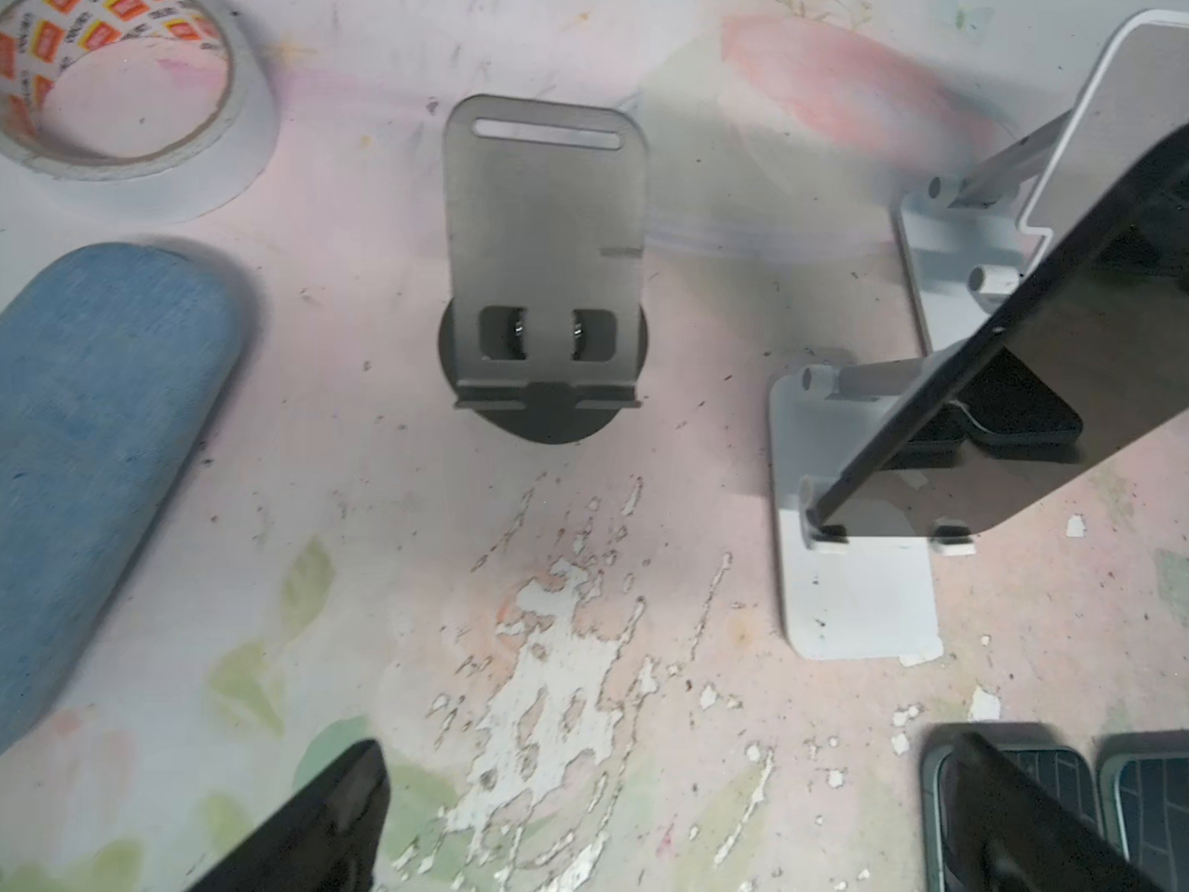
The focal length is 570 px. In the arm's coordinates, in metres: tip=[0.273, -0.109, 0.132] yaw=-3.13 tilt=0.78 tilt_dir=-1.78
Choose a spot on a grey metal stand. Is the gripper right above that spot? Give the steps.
Grey metal stand: pixel (547, 232)
Spot straight below the gripper: (583, 681)
Gap right in the picture ≈ -0.024 m
Gap up in the picture ≈ 0.125 m
Picture right, in the arm's axes = (cos(yaw), sin(yaw)) = (cos(-3.13), sin(-3.13)) = (-1.000, -0.012)
Picture up, in the arm's axes = (-sin(yaw), cos(yaw)) = (0.012, -1.000)
Move = gap right * picture right + gap up * picture up = -0.024 * (-1.000, -0.012) + 0.125 * (0.012, -1.000) = (0.026, -0.125) m
New position = tip + move = (0.273, -0.109) + (0.026, -0.125) = (0.299, -0.234) m
Length of the move = sqrt(0.026^2 + (-0.125)^2) = 0.128 m
Lined up (within 0.02 m)? 0.128 >= 0.02, so no
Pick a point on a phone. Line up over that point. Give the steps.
Phone: pixel (1103, 337)
Spot straight below the gripper: (583, 681)
Gap right in the picture ≈ 0.093 m
Gap up in the picture ≈ 0.074 m
Picture right, in the arm's axes = (cos(yaw), sin(yaw)) = (cos(-3.13), sin(-3.13)) = (-1.000, -0.012)
Picture up, in the arm's axes = (-sin(yaw), cos(yaw)) = (0.012, -1.000)
Move = gap right * picture right + gap up * picture up = 0.093 * (-1.000, -0.012) + 0.074 * (0.012, -1.000) = (-0.092, -0.075) m
New position = tip + move = (0.273, -0.109) + (-0.092, -0.075) = (0.181, -0.184) m
Length of the move = sqrt((-0.092)^2 + (-0.075)^2) = 0.119 m
Lined up already (within 0.02 m)? 0.119 >= 0.02, so no
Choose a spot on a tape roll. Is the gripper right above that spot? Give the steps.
Tape roll: pixel (113, 80)
Spot straight below the gripper: (583, 681)
Gap right in the picture ≈ -0.199 m
Gap up in the picture ≈ 0.220 m
Picture right, in the arm's axes = (cos(yaw), sin(yaw)) = (cos(-3.13), sin(-3.13)) = (-1.000, -0.012)
Picture up, in the arm's axes = (-sin(yaw), cos(yaw)) = (0.012, -1.000)
Move = gap right * picture right + gap up * picture up = -0.199 * (-1.000, -0.012) + 0.220 * (0.012, -1.000) = (0.202, -0.218) m
New position = tip + move = (0.273, -0.109) + (0.202, -0.218) = (0.475, -0.327) m
Length of the move = sqrt(0.202^2 + (-0.218)^2) = 0.297 m
Lined up (within 0.02 m)? 0.297 >= 0.02, so no
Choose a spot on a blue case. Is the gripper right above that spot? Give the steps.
Blue case: pixel (24, 493)
Spot straight below the gripper: (583, 681)
Gap right in the picture ≈ -0.169 m
Gap up in the picture ≈ 0.056 m
Picture right, in the arm's axes = (cos(yaw), sin(yaw)) = (cos(-3.13), sin(-3.13)) = (-1.000, -0.012)
Picture up, in the arm's axes = (-sin(yaw), cos(yaw)) = (0.012, -1.000)
Move = gap right * picture right + gap up * picture up = -0.169 * (-1.000, -0.012) + 0.056 * (0.012, -1.000) = (0.170, -0.054) m
New position = tip + move = (0.273, -0.109) + (0.170, -0.054) = (0.443, -0.163) m
Length of the move = sqrt(0.170^2 + (-0.054)^2) = 0.178 m
Lined up (within 0.02 m)? 0.178 >= 0.02, so no
